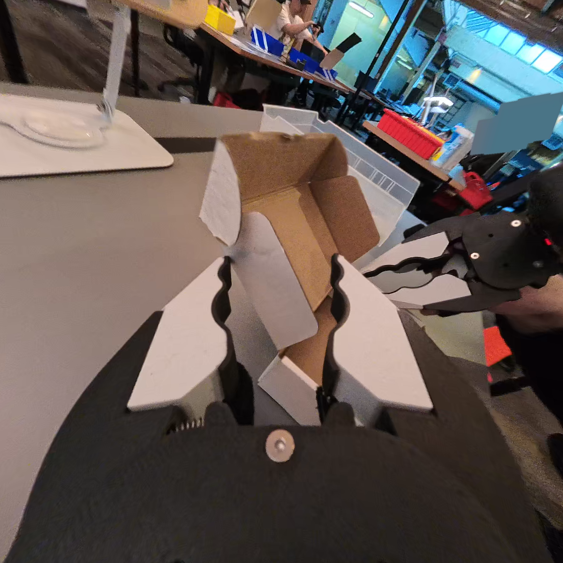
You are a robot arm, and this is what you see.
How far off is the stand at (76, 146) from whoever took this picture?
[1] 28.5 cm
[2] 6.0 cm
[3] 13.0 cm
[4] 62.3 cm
1
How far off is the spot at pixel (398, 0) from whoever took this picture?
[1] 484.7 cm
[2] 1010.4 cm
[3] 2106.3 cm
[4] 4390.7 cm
1
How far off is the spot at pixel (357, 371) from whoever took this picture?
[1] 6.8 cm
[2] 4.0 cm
1
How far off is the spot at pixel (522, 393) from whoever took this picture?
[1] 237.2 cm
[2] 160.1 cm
2
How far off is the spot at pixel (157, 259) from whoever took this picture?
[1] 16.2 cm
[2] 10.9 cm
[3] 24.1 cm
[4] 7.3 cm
3
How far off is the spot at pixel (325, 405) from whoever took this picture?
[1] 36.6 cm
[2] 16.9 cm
2
